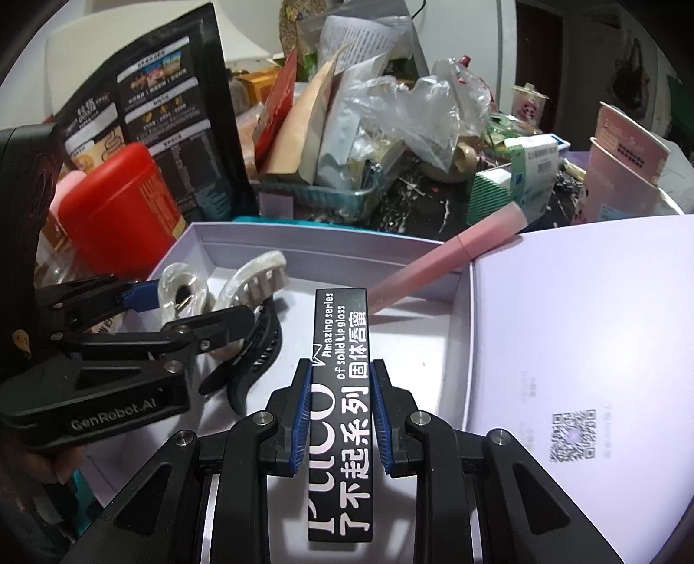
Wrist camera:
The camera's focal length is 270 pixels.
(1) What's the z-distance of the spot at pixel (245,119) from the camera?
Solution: around 30.6 cm
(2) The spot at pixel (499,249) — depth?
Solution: around 12.9 cm
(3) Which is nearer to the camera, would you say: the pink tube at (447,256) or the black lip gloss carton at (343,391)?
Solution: the black lip gloss carton
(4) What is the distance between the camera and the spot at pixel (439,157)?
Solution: around 20.3 cm
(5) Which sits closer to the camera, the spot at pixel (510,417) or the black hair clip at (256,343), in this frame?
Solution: the spot at pixel (510,417)
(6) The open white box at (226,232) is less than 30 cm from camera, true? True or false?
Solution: true
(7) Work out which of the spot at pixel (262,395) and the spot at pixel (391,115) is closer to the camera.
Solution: the spot at pixel (262,395)
